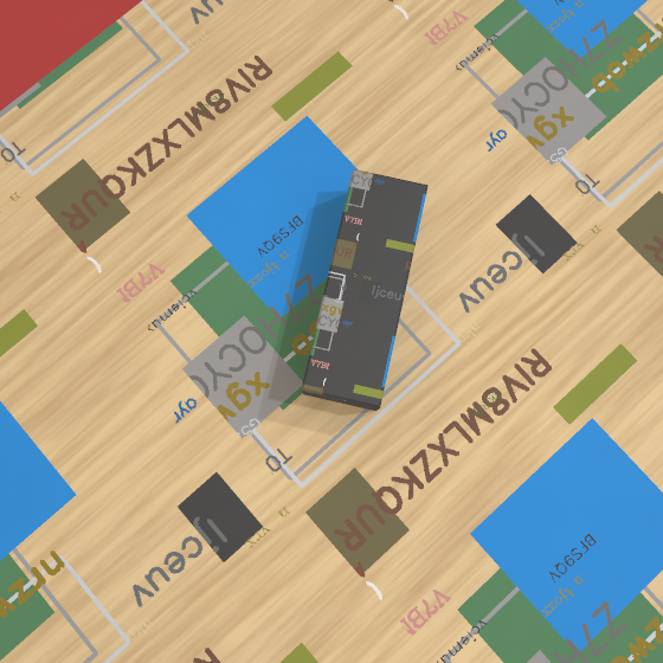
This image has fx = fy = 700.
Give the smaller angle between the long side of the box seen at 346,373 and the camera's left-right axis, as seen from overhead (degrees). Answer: 77
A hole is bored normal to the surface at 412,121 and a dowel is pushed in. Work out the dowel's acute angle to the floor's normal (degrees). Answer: 0
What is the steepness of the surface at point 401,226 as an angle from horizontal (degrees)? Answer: 0
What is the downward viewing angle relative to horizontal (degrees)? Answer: 81
